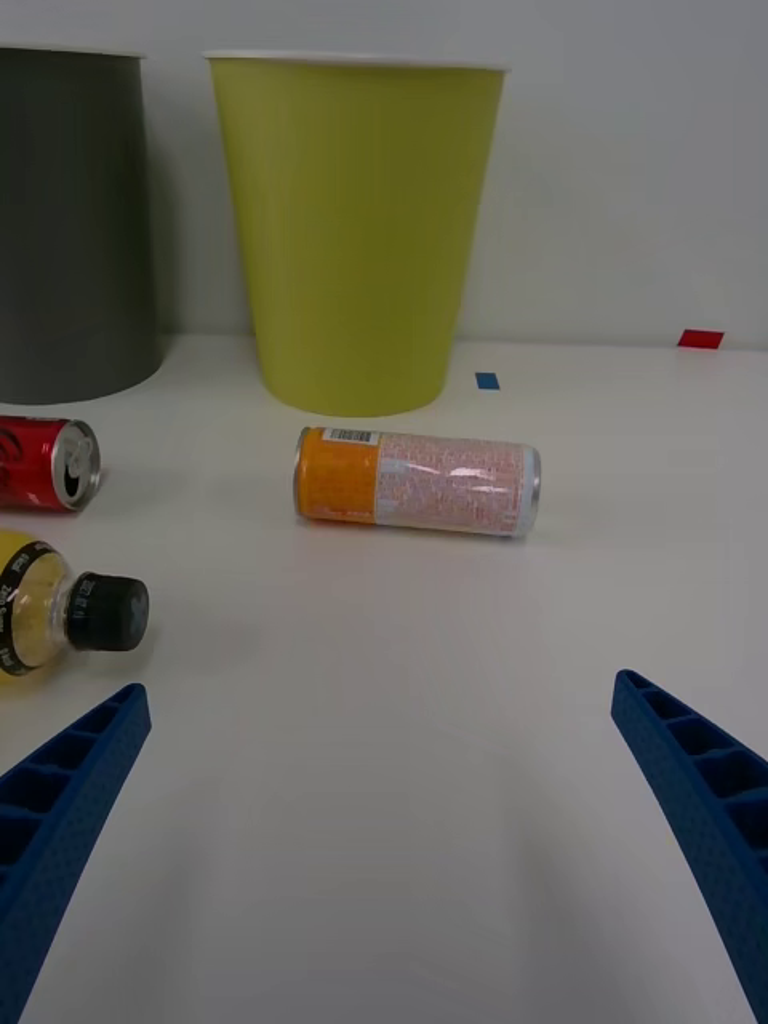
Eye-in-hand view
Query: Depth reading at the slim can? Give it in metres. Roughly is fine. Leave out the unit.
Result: 0.34
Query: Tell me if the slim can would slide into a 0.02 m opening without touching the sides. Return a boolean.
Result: False
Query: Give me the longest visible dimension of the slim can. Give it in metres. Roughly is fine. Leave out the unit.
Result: 0.13
